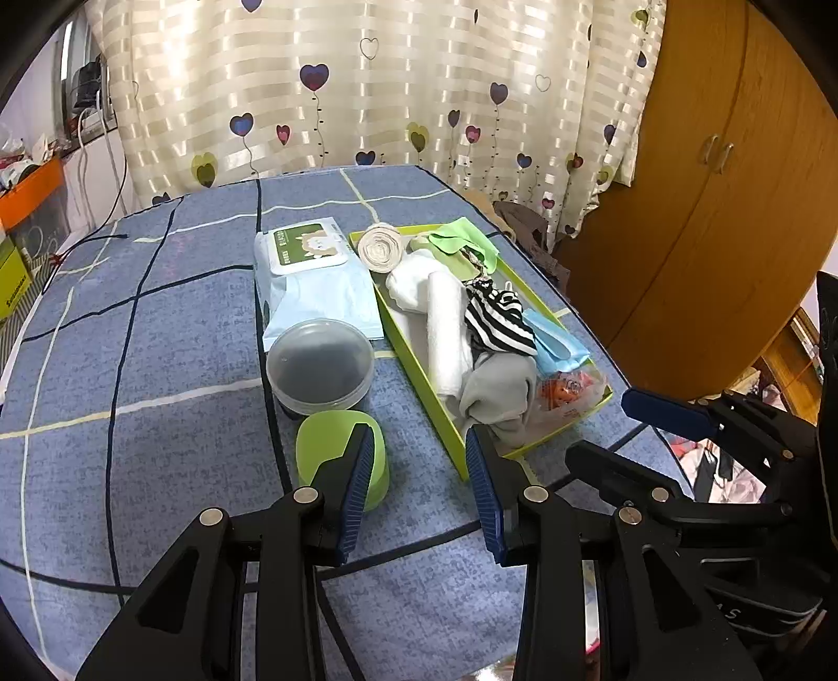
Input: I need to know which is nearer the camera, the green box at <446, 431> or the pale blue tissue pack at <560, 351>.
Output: The green box, by the look of it.
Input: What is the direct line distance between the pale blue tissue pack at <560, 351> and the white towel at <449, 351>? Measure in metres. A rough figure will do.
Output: Best guess: 0.10 meters.
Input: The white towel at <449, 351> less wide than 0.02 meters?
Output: no
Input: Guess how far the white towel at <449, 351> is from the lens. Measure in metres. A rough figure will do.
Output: Maybe 0.24 meters.
